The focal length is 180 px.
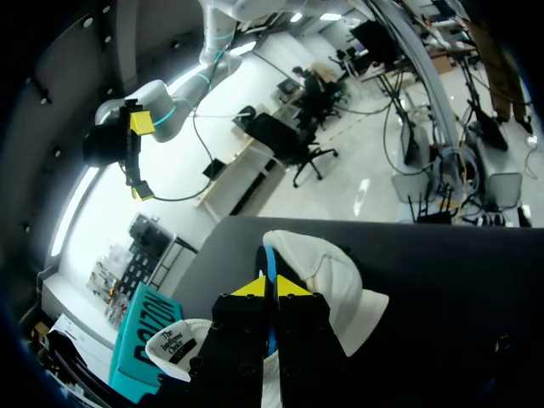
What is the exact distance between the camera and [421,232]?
145 mm

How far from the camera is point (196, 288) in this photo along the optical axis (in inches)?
18.96

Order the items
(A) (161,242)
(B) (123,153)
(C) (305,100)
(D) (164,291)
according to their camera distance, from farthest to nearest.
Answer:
(C) (305,100)
(D) (164,291)
(A) (161,242)
(B) (123,153)

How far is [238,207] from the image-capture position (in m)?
3.116

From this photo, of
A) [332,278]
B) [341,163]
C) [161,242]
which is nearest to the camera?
[332,278]

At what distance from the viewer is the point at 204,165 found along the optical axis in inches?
106.09

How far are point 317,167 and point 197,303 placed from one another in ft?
6.599

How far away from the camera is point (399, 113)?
759mm

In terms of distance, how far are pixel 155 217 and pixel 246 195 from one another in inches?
63.64

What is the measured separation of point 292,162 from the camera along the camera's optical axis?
6.918 ft

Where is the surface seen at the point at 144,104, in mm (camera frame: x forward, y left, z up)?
(280, 291, 236)

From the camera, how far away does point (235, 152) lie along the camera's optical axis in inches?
118.19

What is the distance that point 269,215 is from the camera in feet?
7.312

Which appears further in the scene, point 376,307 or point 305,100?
point 305,100

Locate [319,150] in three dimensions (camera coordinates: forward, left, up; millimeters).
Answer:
(2119, -583, 724)

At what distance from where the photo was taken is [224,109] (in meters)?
2.902

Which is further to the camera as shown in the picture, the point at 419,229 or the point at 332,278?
the point at 419,229

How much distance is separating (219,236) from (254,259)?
12.12 inches

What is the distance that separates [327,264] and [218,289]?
362 millimetres

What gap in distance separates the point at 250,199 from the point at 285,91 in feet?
8.415

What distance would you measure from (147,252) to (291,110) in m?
3.590

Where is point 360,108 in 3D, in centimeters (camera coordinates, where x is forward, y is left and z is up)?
(233.2, -143.2, 162.9)

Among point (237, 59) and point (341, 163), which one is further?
point (341, 163)
